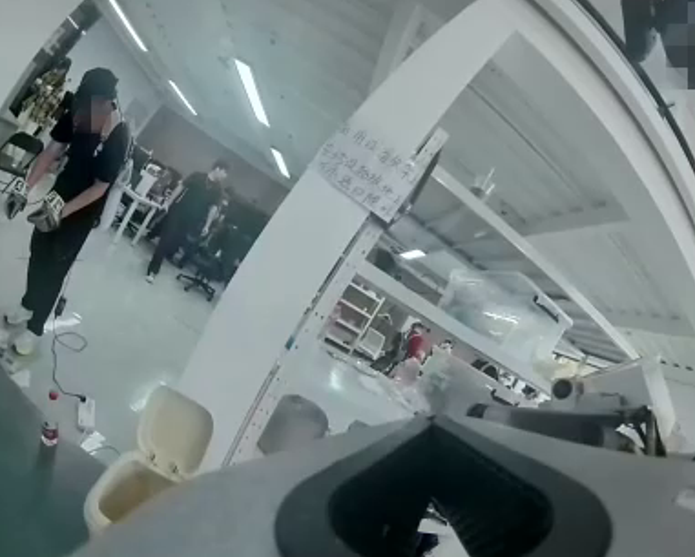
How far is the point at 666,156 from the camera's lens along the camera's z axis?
830 mm

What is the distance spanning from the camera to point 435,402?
127.8cm

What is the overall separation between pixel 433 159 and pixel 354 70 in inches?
76.62

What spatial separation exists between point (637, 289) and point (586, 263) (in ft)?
2.139

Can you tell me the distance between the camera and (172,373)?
225.3cm

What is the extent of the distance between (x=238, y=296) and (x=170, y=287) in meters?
3.610

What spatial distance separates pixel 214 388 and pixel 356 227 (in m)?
0.628

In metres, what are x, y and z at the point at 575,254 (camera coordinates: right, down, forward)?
(2.379, -0.278, 2.265)

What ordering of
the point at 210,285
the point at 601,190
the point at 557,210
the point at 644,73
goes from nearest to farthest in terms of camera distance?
the point at 644,73 → the point at 601,190 → the point at 557,210 → the point at 210,285

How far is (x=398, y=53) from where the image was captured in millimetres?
1482

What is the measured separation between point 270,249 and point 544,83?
4.716 ft

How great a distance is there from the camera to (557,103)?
0.987m

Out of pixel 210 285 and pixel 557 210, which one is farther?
pixel 210 285

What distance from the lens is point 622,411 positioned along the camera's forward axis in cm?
12.1

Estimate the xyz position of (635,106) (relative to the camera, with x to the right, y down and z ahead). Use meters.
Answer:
(1.439, -0.964, 0.806)

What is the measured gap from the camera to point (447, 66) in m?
0.807

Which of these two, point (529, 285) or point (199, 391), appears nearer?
point (199, 391)

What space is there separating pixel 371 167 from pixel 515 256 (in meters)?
0.744

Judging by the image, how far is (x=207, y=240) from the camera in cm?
465.1

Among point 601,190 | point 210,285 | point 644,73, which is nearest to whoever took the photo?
point 644,73

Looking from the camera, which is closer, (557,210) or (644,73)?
(644,73)

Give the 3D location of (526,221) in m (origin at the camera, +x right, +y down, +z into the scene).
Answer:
(1.853, -0.628, 2.469)

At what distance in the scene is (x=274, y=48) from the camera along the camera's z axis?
99.56 inches
